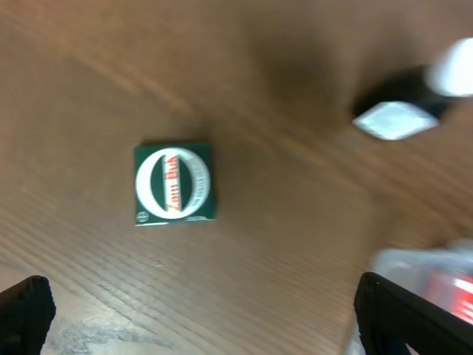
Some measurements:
Is it false that the white cap @ [471, 72] sits left of the photo's centre?
yes
Suppose the image is mirrored so that its top and bottom trade places. Is the white cap @ [471, 72] then on the left or right side?
right
